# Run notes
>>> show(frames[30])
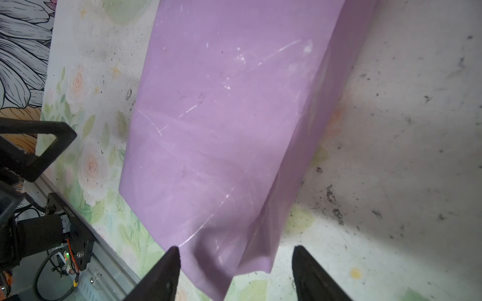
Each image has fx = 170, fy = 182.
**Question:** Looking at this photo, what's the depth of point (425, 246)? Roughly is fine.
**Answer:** It's roughly 119 mm from the lens.

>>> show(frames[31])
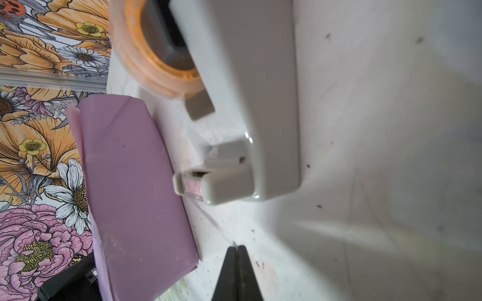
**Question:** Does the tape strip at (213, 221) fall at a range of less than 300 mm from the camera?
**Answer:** yep

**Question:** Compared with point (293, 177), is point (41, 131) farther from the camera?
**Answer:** yep

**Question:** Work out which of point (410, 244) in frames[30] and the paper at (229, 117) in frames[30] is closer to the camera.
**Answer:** The paper at (229, 117) in frames[30].

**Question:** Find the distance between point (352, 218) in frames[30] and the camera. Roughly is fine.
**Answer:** It's roughly 138 mm from the lens.

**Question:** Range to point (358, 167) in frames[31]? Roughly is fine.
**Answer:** Roughly 61 mm from the viewpoint.

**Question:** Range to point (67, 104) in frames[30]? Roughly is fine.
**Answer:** 376 mm.

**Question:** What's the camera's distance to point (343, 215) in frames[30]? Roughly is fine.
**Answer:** It's roughly 141 mm from the lens.

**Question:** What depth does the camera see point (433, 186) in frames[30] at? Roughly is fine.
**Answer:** It's 118 mm away.

